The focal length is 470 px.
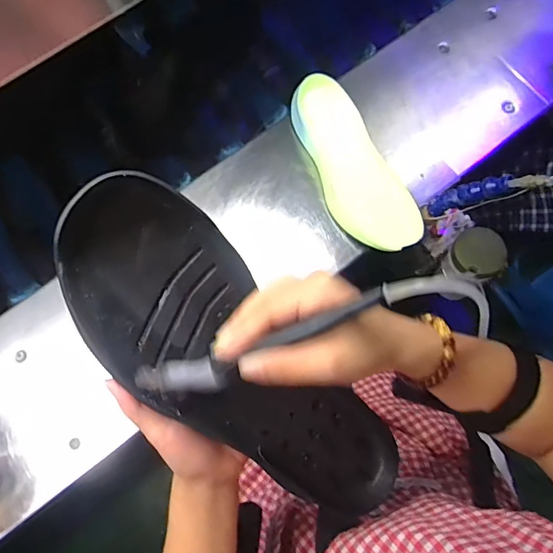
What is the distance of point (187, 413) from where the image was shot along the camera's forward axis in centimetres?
33.2

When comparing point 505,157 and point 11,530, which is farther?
point 505,157

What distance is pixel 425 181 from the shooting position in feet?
2.273

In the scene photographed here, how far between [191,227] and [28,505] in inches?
19.11

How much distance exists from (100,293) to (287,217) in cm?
41.4

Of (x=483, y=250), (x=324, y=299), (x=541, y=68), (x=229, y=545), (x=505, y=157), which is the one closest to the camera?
(x=324, y=299)

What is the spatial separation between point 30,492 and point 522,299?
1132 mm

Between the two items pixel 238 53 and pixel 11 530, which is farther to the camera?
pixel 238 53

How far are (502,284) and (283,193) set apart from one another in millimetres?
803

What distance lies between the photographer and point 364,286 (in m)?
0.693

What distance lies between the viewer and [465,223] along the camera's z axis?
72.3cm

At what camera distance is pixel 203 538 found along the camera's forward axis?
1.189ft

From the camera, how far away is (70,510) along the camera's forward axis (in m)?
1.291

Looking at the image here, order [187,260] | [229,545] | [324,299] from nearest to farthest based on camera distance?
[324,299] < [187,260] < [229,545]

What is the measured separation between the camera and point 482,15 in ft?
2.644

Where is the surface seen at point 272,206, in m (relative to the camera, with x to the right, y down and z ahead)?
(-0.006, -0.103, 0.696)

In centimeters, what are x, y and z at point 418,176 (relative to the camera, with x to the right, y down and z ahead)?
(20.9, -14.6, 69.6)

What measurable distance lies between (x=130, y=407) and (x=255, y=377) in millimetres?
97

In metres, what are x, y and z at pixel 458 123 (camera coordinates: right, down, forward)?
(0.281, -0.235, 0.730)

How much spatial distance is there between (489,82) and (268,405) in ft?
2.134

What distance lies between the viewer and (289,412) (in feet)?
1.249

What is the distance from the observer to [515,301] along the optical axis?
1.222m

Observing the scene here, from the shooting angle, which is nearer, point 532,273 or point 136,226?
point 136,226
